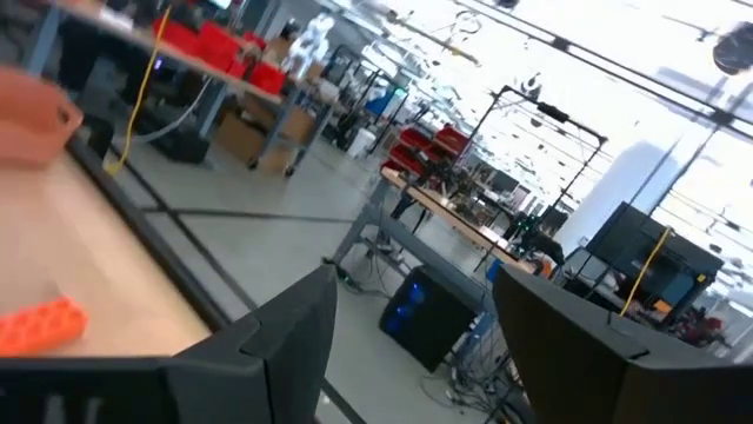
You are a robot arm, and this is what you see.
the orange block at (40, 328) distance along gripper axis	0.15 metres
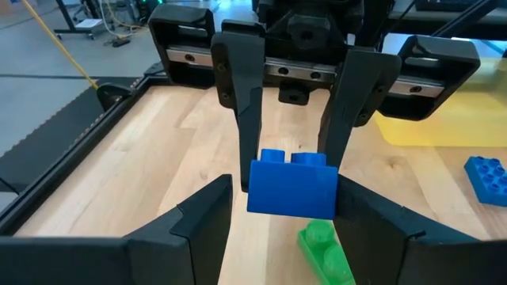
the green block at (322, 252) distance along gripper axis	0.10 metres
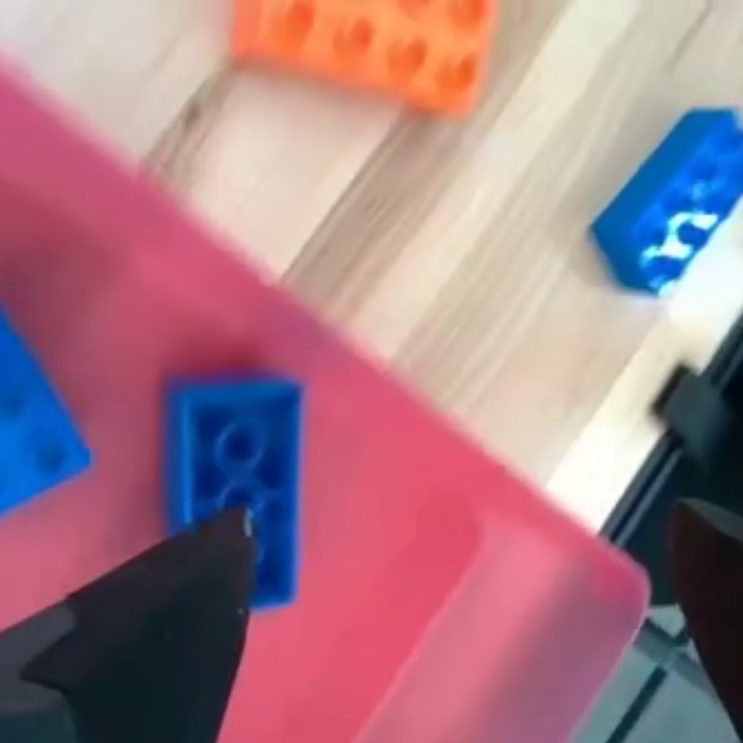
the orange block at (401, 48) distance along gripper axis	0.12 metres
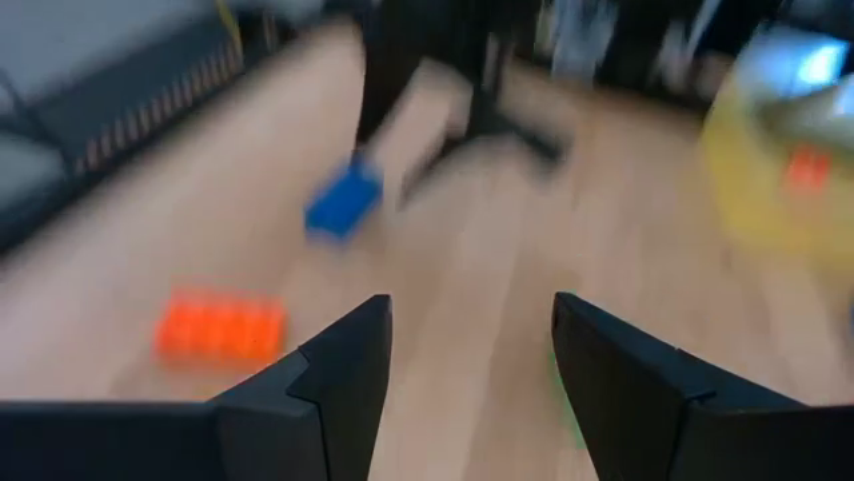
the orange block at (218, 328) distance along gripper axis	0.11 metres
